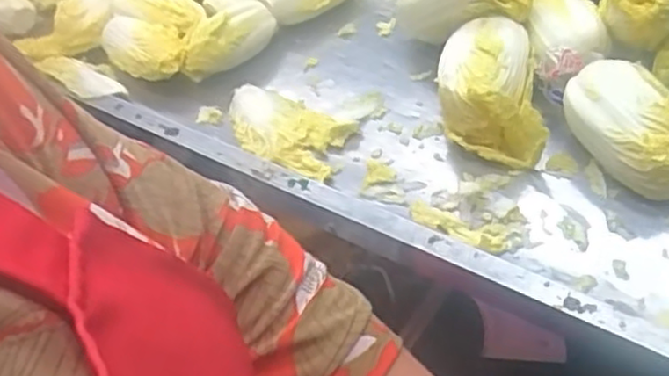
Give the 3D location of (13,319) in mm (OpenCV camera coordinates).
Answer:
(-78, 33, 193)

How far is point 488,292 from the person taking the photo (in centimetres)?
50.1

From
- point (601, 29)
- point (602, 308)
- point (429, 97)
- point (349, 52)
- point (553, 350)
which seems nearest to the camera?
point (602, 308)

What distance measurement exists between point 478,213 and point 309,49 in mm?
297

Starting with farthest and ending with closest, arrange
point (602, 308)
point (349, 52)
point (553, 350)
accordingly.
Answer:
point (349, 52)
point (553, 350)
point (602, 308)

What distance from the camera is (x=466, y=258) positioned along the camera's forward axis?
1.644 ft

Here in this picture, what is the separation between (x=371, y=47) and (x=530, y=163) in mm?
243

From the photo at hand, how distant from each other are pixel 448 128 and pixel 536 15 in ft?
0.447

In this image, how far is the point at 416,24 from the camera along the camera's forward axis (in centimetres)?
69.4

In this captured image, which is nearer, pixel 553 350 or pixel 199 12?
pixel 553 350

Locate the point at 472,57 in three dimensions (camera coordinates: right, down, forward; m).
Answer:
(0.119, -0.113, 0.585)

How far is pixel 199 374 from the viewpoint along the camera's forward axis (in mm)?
227

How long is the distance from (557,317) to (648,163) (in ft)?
0.451

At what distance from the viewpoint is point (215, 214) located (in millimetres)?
337

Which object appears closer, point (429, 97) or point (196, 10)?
point (429, 97)

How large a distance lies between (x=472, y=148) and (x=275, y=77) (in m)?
0.234

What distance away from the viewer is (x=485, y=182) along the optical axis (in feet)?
1.863

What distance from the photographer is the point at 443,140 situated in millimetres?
615

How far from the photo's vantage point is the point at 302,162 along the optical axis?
2.023 feet

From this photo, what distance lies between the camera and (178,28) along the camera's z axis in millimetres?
756

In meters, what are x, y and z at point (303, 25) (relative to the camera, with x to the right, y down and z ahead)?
(-0.030, -0.178, 0.773)

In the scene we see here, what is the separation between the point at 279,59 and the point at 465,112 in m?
0.256
